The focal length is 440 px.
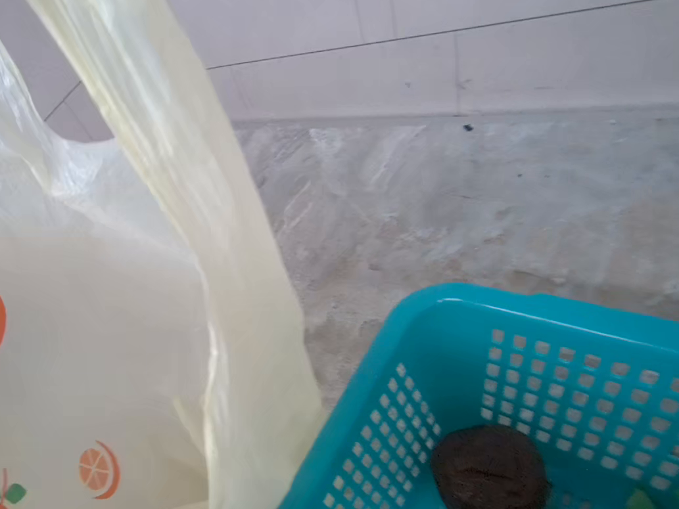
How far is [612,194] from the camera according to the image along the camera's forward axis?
1.395 feet

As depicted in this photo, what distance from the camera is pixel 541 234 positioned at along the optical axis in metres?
0.417

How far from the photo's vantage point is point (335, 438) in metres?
0.242

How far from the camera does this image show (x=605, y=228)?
0.406 meters

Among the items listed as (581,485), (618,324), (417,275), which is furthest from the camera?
(417,275)

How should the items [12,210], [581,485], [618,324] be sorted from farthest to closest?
[581,485] → [618,324] → [12,210]

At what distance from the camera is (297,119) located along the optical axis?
24.76 inches

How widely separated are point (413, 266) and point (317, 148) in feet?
0.734

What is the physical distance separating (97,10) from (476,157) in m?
0.460

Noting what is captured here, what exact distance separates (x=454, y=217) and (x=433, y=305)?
0.197 m

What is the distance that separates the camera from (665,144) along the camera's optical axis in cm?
44.4

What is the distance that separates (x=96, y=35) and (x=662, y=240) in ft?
1.347

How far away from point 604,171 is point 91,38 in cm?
44.8

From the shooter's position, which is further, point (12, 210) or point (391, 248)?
point (391, 248)

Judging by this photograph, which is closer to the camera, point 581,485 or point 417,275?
point 581,485

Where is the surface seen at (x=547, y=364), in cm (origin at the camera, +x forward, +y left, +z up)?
(26.5, -10.3, -5.6)

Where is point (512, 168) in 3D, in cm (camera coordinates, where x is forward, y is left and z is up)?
(47.4, -14.6, 6.8)

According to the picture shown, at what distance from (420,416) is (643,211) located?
0.766ft

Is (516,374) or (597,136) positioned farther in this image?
(597,136)

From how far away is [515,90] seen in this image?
1.629 ft

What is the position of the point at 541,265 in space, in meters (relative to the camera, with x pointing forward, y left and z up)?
(0.398, -0.146, -0.012)

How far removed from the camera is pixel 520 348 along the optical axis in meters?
0.266

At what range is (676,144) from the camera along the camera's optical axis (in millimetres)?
441
